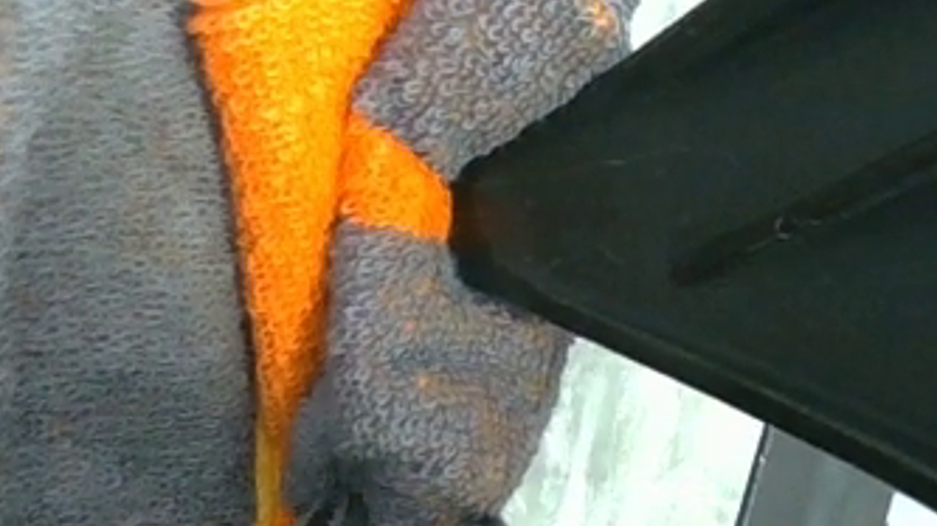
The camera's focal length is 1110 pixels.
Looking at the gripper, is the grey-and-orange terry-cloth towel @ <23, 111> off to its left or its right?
I'm going with left.
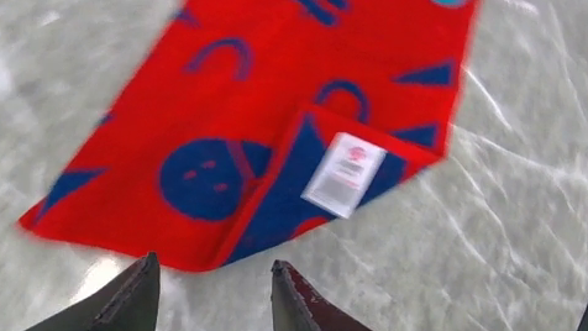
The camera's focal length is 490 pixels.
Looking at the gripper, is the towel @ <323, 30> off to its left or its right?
I'm going with right.
